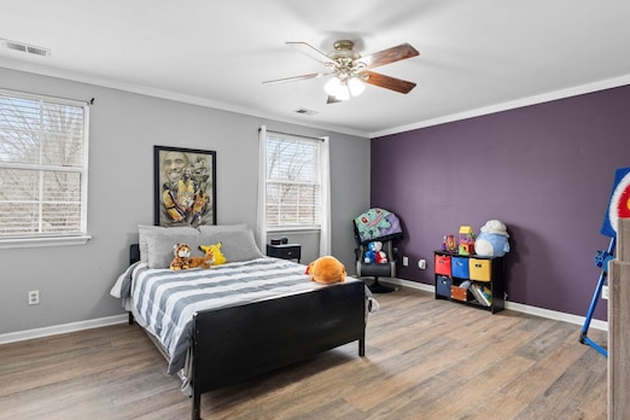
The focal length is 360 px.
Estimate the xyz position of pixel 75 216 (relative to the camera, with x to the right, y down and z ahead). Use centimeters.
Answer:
(-233, 6, 365)

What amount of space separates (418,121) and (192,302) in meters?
4.04

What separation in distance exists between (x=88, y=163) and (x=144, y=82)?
0.97 m

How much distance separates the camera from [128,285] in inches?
142

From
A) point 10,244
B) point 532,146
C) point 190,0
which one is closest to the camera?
point 190,0

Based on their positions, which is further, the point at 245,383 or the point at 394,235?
the point at 394,235

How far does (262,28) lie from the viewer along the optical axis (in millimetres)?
2579

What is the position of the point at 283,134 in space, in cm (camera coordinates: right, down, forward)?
(-43, -105, 502)

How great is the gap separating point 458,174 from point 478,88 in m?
1.35

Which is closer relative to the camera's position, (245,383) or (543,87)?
(245,383)

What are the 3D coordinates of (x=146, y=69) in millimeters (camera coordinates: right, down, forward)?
(-1545, -1300, 3409)

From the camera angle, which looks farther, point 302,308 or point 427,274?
point 427,274

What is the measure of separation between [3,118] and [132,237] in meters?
1.48

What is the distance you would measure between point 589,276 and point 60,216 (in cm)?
531

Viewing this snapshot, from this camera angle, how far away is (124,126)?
3.84m

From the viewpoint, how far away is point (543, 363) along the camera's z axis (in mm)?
2772

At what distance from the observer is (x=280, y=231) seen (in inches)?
196

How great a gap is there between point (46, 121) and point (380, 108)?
3.51 meters

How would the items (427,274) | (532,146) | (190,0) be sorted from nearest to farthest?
(190,0) < (532,146) < (427,274)

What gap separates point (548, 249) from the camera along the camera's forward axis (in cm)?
390

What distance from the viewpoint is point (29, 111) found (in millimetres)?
3426

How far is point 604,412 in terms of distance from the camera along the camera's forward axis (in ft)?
6.81

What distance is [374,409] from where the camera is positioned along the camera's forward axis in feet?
7.23
